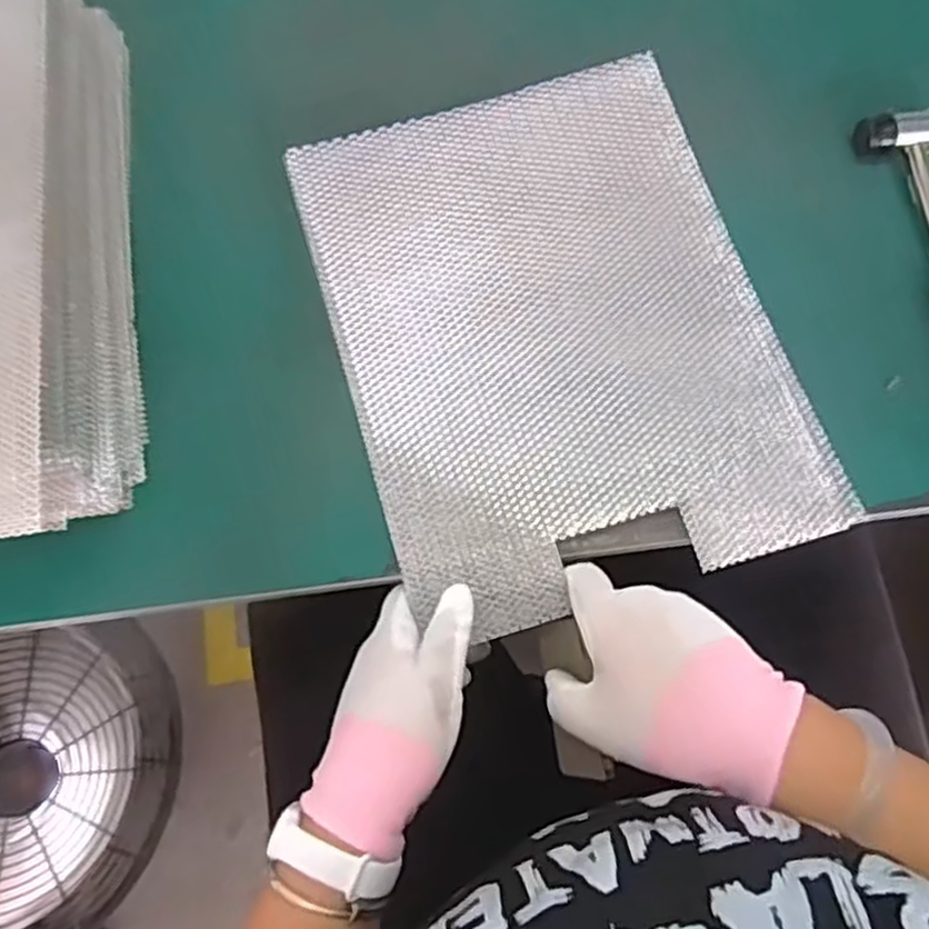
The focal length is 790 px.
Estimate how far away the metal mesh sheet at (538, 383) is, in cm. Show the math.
Edge pixels: (553, 80), (707, 572)
Physical size: about 31.3 cm
Size in the image = sqrt((707 - 553)^2 + (572 - 80)^2) = 516 px
Depth = focal length * physical size / size in the image = 790 * 31.3 / 516 = 47.9 cm
